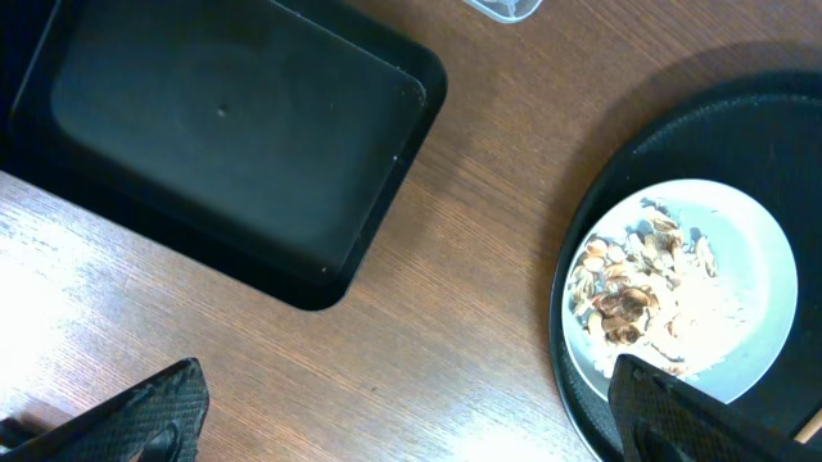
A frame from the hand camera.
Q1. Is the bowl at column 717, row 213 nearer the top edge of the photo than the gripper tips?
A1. yes

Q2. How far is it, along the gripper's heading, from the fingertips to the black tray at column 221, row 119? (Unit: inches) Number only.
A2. 8.9

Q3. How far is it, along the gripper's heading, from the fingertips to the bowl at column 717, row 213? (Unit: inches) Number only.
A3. 8.7

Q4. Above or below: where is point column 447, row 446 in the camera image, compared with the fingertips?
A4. below

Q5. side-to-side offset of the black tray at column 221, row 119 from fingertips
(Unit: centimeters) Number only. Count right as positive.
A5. -13.4

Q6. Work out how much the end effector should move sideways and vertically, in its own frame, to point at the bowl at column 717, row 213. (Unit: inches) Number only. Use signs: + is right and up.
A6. 9.2, -2.1

